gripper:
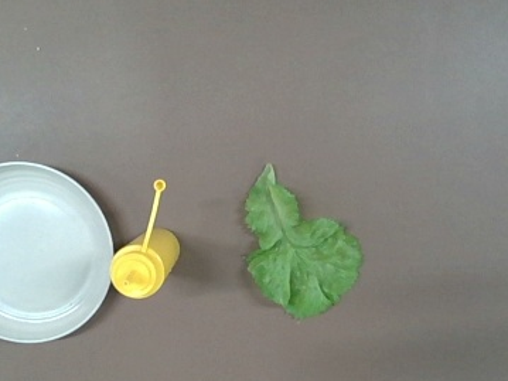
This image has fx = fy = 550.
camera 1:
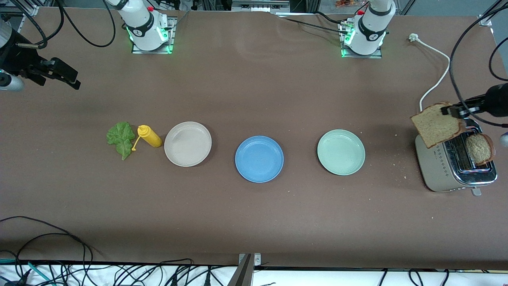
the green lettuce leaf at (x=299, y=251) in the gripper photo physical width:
0.10 m
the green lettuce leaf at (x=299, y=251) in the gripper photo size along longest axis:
0.14 m
